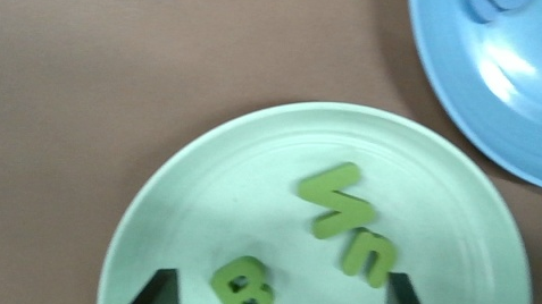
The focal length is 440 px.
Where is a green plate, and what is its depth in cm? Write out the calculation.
Pixel: (224, 202)
Opposite edges: (108, 251), (524, 251)
Size in pixels = 524 - 108 = 416 px
Real size ≈ 18.8 cm
Distance = focal length * real size / size in pixels = 440 * 18.8 / 416 = 19.9 cm
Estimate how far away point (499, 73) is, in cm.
21.6
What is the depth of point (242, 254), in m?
0.217
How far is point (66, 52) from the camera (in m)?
0.207
